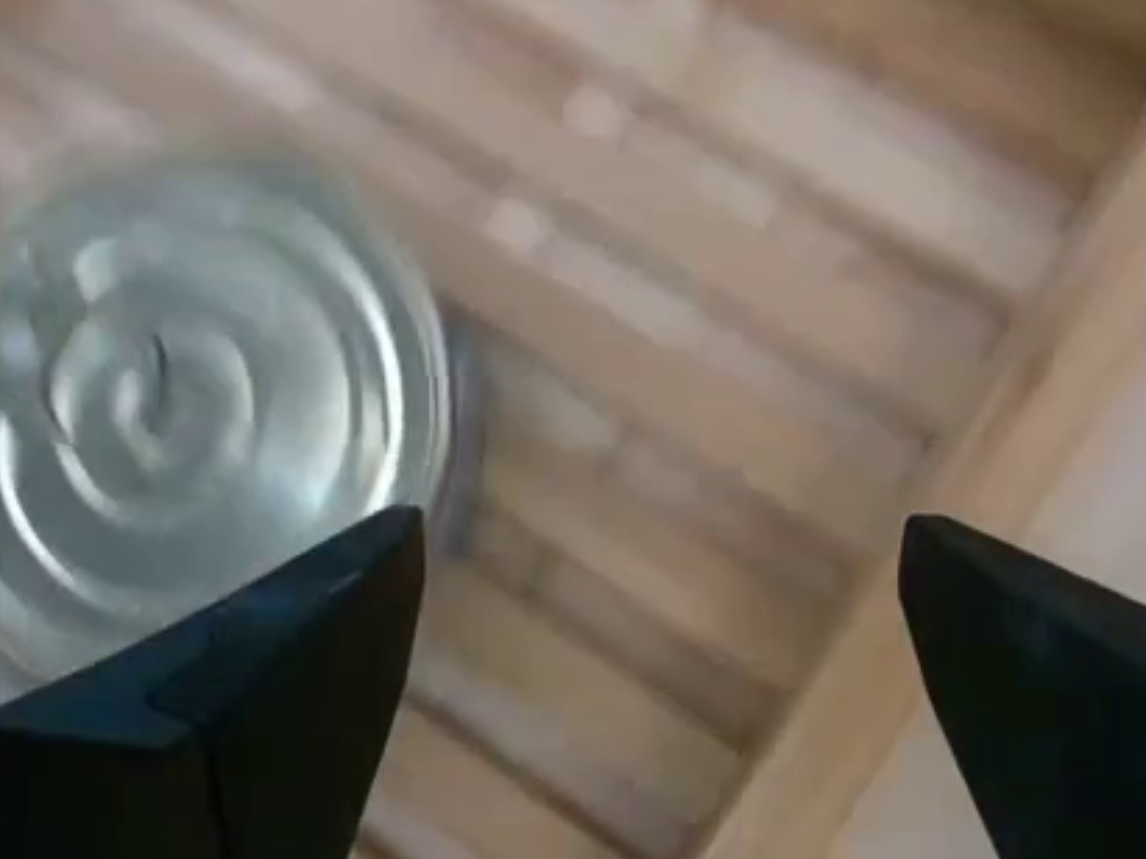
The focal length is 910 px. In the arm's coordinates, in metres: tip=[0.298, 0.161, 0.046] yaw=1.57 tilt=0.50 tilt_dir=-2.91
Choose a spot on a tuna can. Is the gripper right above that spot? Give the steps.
Tuna can: pixel (177, 375)
Where the gripper would land: (665, 543)
Gap right in the image ≈ -0.076 m
Gap up in the image ≈ 0.027 m
Image right, in the arm's axes = (cos(yaw), sin(yaw)) = (cos(1.57), sin(1.57)) = (0.001, 1.000)
Image up, in the arm's axes = (-sin(yaw), cos(yaw)) = (-1.000, 0.001)
Move = gap right × image right + gap up × image up = -0.076 × (0.001, 1.000) + 0.027 × (-1.000, 0.001) = (-0.027, -0.076) m
New position = tip + move = (0.298, 0.161) + (-0.027, -0.076) = (0.271, 0.085) m
Length of the move = √((-0.027)² + (-0.076)²) = 0.081 m
Lined up (within 0.02 m)? 0.081 ≥ 0.02, so no
